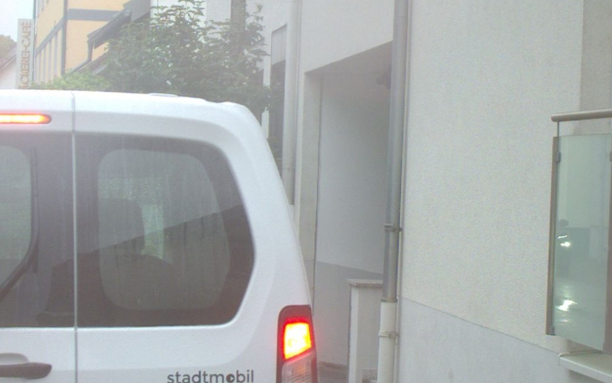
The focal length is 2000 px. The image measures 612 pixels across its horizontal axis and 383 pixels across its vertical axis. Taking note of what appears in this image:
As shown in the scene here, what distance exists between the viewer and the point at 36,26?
72818mm

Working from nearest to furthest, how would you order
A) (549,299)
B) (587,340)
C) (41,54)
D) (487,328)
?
(587,340), (549,299), (487,328), (41,54)

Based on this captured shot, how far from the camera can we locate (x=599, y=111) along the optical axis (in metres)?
9.48

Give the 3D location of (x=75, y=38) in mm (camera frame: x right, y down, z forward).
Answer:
(-6961, -4601, 60193)

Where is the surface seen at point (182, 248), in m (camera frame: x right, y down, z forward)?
(-0.34, 0.16, 5.54)

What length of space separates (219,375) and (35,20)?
224 ft

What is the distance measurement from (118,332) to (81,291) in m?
0.15

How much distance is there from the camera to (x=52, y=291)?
551 cm

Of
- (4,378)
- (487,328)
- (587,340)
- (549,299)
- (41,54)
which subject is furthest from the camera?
(41,54)

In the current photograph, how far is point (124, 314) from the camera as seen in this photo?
5.54 metres

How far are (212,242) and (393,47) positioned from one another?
9963mm

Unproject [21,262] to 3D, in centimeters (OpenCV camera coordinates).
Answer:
(-78, 19, 547)

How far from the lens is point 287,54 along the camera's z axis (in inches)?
886

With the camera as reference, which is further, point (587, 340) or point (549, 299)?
point (549, 299)

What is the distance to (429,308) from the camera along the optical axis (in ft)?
43.9

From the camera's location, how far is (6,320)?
5.45 metres

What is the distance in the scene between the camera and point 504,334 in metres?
11.2

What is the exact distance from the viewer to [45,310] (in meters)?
5.44

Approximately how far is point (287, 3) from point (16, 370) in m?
17.6

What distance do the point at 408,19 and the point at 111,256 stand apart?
952 centimetres

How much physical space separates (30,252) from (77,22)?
54975mm

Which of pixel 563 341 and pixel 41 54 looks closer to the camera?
pixel 563 341
